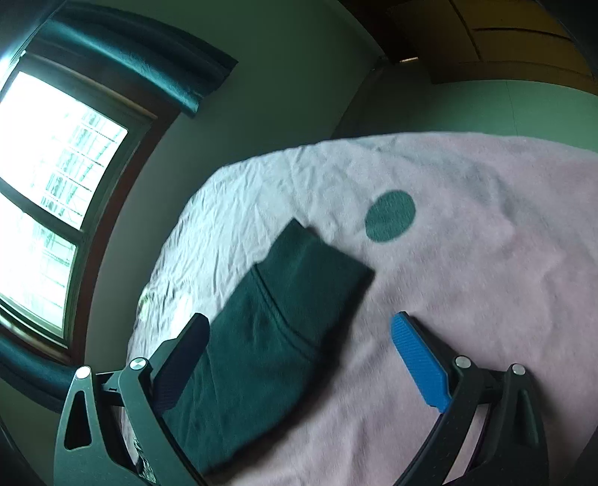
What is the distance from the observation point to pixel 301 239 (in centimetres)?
17.5

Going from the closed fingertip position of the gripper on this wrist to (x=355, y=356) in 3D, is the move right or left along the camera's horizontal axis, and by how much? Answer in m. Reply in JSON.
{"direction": "right", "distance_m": 0.028}

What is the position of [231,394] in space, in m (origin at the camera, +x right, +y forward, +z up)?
(-0.057, 0.157, -0.120)

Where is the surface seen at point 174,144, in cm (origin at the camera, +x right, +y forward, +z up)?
(-46.3, 68.6, 38.5)

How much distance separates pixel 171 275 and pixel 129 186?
453 millimetres

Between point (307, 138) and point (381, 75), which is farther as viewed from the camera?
point (381, 75)

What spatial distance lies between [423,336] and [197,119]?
0.937 metres

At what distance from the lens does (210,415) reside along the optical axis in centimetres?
16.5

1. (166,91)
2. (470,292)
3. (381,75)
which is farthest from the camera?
(381,75)

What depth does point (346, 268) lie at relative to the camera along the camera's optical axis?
13.5 centimetres

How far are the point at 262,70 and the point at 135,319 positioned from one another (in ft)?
3.878

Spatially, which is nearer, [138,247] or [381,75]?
[138,247]

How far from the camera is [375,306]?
11.6 cm

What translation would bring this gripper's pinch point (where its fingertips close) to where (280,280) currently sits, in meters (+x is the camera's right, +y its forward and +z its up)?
(-0.017, 0.043, 0.013)

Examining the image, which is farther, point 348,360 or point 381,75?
point 381,75

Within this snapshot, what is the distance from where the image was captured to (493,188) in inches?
3.62

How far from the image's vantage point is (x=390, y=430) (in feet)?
0.259

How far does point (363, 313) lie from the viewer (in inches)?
4.67

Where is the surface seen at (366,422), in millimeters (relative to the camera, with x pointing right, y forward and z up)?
(34, 90, -88)

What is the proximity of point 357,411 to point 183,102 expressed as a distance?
89.3cm

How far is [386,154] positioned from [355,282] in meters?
0.106

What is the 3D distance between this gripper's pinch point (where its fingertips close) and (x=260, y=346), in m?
0.055

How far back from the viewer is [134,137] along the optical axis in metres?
0.640

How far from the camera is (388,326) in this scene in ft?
0.349

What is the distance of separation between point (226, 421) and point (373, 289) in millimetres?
161

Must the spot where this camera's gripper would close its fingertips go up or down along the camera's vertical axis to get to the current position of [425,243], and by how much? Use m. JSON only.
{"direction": "up", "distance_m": 0.040}

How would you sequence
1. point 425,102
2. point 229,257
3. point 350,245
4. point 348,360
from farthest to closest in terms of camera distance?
point 425,102 > point 229,257 > point 350,245 > point 348,360
